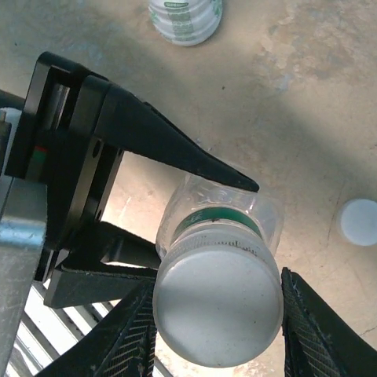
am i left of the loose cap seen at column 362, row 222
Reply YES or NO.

YES

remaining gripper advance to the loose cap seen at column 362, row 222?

14.7 centimetres

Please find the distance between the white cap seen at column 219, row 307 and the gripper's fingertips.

0.8 centimetres

